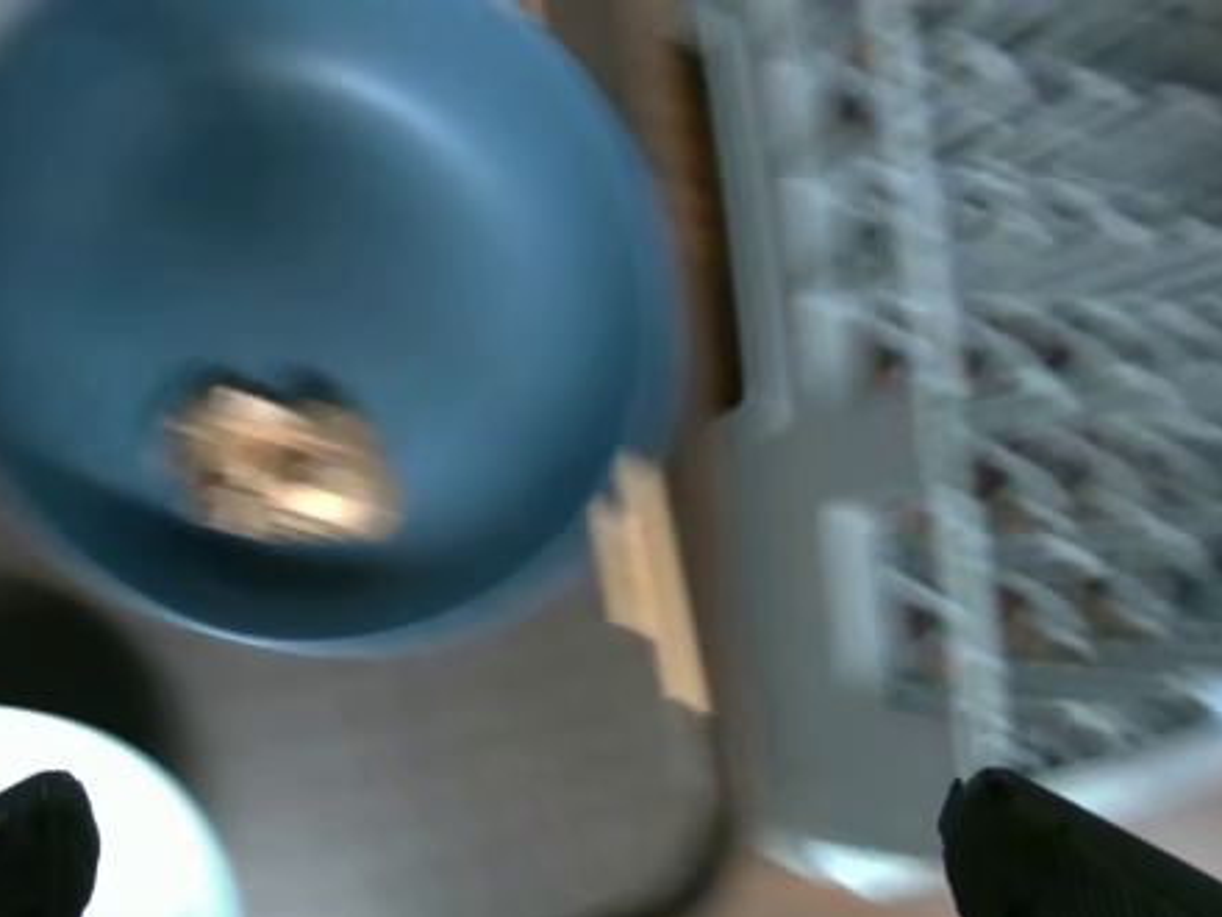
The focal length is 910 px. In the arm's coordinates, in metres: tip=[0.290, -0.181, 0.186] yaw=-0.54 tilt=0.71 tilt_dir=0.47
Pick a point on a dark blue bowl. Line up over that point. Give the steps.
Dark blue bowl: pixel (281, 190)
Going straight down, the gripper lands at: (255, 686)
Error right in the picture ~ 0.000 m
Error up in the picture ~ 0.153 m
Picture right, in the arm's axes = (cos(yaw), sin(yaw)) = (cos(-0.54), sin(-0.54)) = (0.858, -0.514)
Picture up, in the arm's axes = (-sin(yaw), cos(yaw)) = (0.514, 0.858)
Move = error right * picture right + error up * picture up = 0.000 * (0.858, -0.514) + 0.153 * (0.514, 0.858) = (0.079, 0.131) m
Target = tip + move = (0.290, -0.181) + (0.079, 0.131) = (0.369, -0.050) m
Length of the move = sqrt(0.079**2 + 0.131**2) = 0.153 m
Lined up already (within 0.02 m)? 0.153 >= 0.02, so no
